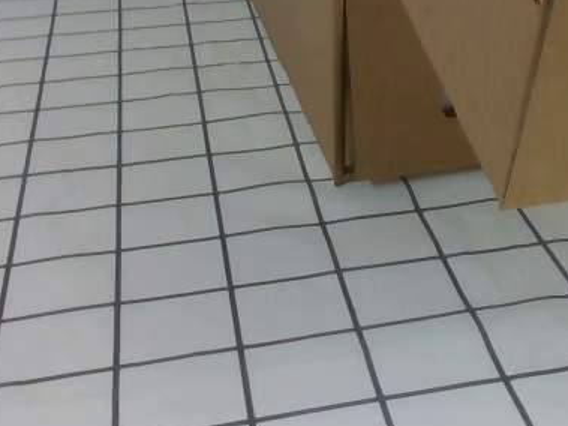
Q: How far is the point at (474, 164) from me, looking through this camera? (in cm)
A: 45.9cm
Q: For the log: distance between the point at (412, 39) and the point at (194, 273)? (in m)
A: 0.145m
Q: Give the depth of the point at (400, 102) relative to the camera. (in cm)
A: 42.9cm
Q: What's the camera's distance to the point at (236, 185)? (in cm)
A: 46.4cm
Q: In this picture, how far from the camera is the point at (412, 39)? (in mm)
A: 409mm
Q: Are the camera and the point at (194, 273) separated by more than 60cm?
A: No
